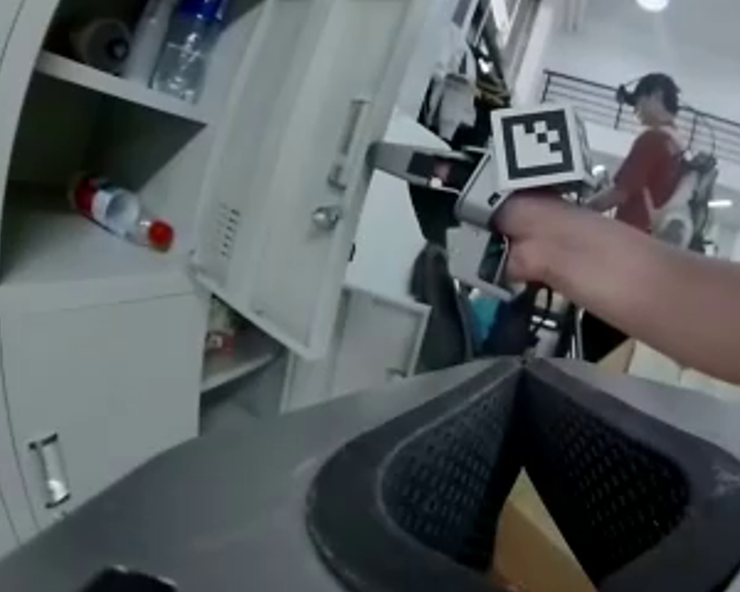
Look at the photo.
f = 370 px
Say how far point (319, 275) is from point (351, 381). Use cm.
49.4 centimeters
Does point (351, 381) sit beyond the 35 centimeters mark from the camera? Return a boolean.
true
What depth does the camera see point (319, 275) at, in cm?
39.5 centimeters
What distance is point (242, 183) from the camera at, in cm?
46.8 centimeters
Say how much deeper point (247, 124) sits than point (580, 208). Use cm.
21.0 centimeters
